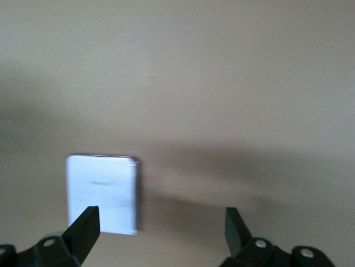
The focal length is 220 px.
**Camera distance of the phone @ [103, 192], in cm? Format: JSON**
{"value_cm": 22.8}

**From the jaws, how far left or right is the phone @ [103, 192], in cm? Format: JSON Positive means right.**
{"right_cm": -6.9}

